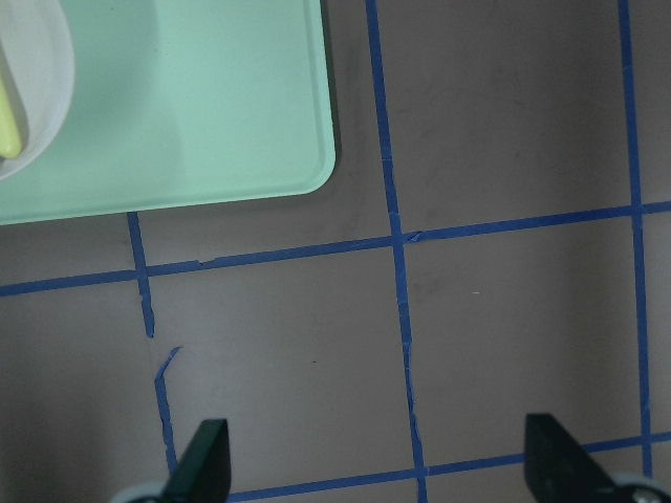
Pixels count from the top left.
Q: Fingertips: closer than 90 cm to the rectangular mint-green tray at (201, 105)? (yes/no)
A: Yes.
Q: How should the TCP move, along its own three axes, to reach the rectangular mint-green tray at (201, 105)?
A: 13.8 cm left, 16.2 cm up and 29.8 cm forward.
